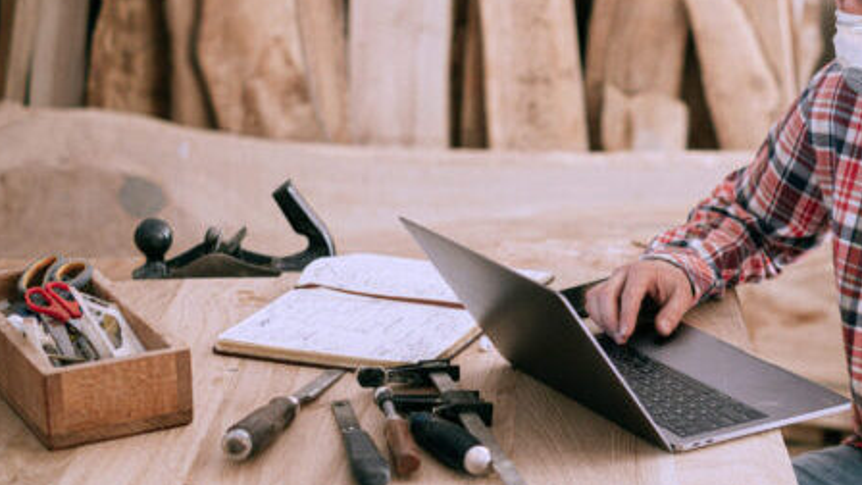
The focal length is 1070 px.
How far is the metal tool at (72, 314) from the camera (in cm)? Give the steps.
Edges: (25, 290), (114, 356)
Physical size parallel to the image plane ≈ 14.5 cm
Size in pixels = √((114 − 25)² + (356 − 290)²) = 111 px
Distance = focal length × physical size / size in pixels = 1070 × 14.5 / 111 = 139.8 cm
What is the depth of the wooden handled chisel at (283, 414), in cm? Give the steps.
Edges: (225, 454), (344, 371)
Physical size parallel to the image plane ≈ 16.8 cm
Size in pixels = √((344 − 225)² + (454 − 371)²) = 145 px
Distance = focal length × physical size / size in pixels = 1070 × 16.8 / 145 = 124.0 cm
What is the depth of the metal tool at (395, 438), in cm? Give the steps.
Edges: (383, 386), (409, 478)
Physical size parallel to the image plane ≈ 10.7 cm
Size in pixels = √((409 − 383)² + (478 − 386)²) = 96 px
Distance = focal length × physical size / size in pixels = 1070 × 10.7 / 96 = 119.3 cm
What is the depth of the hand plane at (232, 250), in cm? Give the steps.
Edges: (132, 276), (325, 224)
Physical size parallel to the image plane ≈ 36.4 cm
Size in pixels = √((325 − 132)² + (276 − 224)²) = 200 px
Distance = focal length × physical size / size in pixels = 1070 × 36.4 / 200 = 194.7 cm
